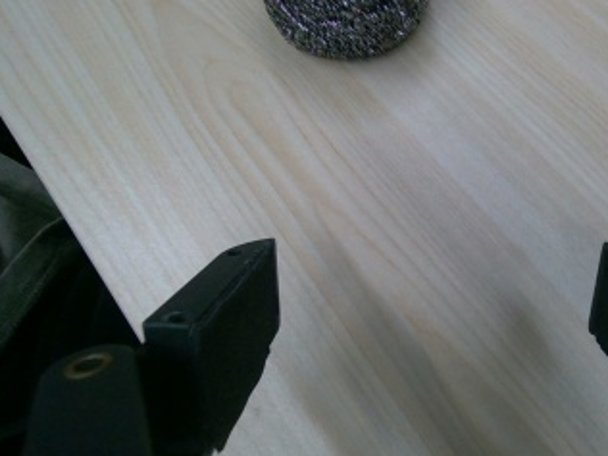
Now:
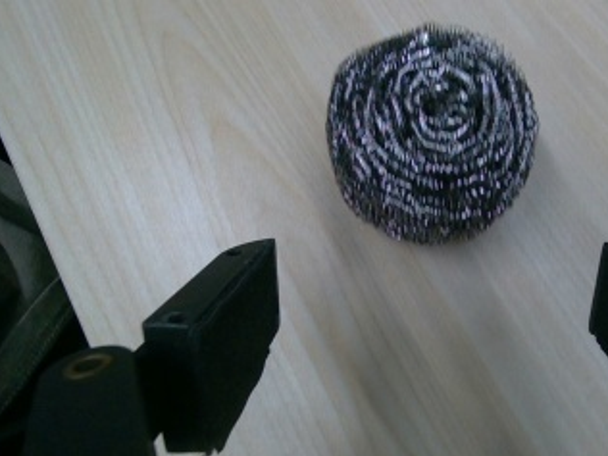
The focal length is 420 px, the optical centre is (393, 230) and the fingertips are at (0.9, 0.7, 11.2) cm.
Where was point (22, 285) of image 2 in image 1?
[1, 248]
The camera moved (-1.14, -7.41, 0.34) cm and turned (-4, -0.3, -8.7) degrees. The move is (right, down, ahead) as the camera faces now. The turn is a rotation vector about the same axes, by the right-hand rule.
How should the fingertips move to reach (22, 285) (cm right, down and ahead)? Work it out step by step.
Same point in image 1: (1, 248)
Lens distortion: small
Corrected for the turn = (1, 248) rotated by (4, 0.3, 8.7) degrees = (7, 159)
Parallax in y = 159 - 285 = -126 px
Pixels from centre = 159 - 230 = -71 px
Depth = (focal length × move down - pixels from centre × move ahead) / parallax = (420 × (-7.41) - (-71) × 0.34) / (-126) = (-3112.2 - (-24.14)) / (-126) = -3088.06 / (-126) = 24.5 cm
Right of the camera ≈ -21.9 cm
Down from the camera ≈ 3.3 cm
Offset = (right, down, depth) - fingertips = (-21.9, 3.3, 24.5) - (0.9, 0.7, 11.2) = (-22.8, 2.6, 13.3) cm
Is that point where the fingertips would close? no
